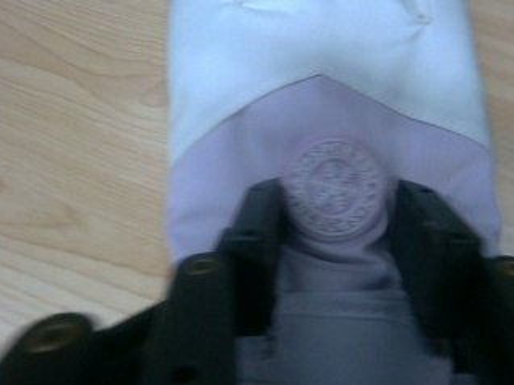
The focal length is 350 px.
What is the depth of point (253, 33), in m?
0.113
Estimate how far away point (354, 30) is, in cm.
11.8
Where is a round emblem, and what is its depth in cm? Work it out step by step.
Location: (334, 179)
Endpoints: (297, 226), (370, 153)
Apparent span = √((370 − 297)² + (226 − 153)²) = 103 px
Actual span ≈ 2.9 cm
Distance from the camera = focal length × actual span ÷ apparent span = 350 × 2.9 ÷ 103 = 9.9 cm
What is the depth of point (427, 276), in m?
0.076
